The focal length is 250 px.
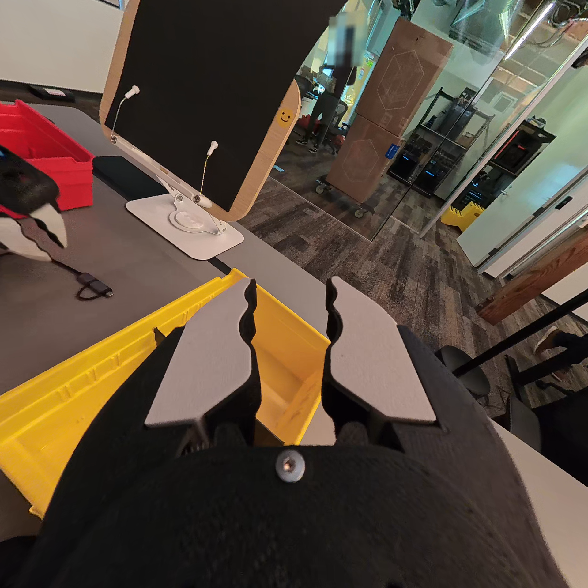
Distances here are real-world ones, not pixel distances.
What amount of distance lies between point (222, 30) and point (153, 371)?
0.51 m

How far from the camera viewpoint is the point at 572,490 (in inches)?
20.57

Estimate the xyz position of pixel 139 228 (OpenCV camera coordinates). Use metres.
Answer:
(-0.318, -0.134, 0.507)

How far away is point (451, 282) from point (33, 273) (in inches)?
132.29

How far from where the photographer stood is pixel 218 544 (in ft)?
0.13

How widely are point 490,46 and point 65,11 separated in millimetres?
5999

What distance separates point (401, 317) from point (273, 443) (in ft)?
6.26

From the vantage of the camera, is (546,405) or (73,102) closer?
(546,405)

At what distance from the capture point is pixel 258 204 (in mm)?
2360

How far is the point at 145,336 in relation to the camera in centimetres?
28.4

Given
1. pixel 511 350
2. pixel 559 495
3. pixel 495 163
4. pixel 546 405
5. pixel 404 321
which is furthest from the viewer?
pixel 495 163

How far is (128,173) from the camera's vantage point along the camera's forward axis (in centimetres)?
61.9

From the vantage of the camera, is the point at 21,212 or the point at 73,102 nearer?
the point at 21,212

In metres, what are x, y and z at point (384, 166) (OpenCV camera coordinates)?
(0.979, -1.372, 2.660)

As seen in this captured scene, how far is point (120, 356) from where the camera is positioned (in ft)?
0.88

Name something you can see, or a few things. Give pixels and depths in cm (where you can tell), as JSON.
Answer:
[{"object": "yellow bin", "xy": [95, 365], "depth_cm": 24.5}, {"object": "red bin", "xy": [47, 159]}, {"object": "black board", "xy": [206, 95], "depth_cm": 38.5}]

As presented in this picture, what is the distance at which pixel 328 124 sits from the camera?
4.40m

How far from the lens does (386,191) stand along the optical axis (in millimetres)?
4771
